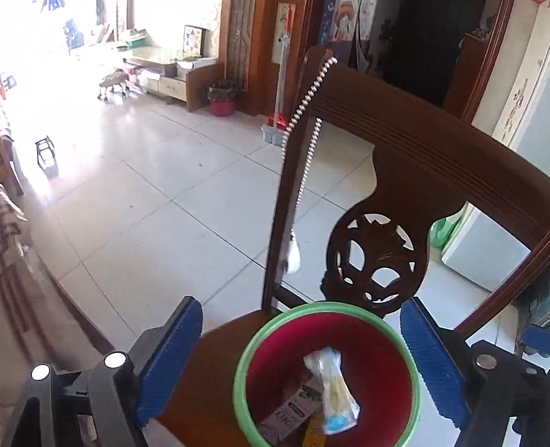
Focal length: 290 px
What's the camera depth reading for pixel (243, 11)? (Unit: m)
1.80
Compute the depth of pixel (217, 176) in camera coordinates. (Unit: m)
1.69
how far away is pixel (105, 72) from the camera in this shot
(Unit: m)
3.14
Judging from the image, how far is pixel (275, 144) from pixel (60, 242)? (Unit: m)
1.50
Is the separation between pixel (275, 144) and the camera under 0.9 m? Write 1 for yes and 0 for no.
0
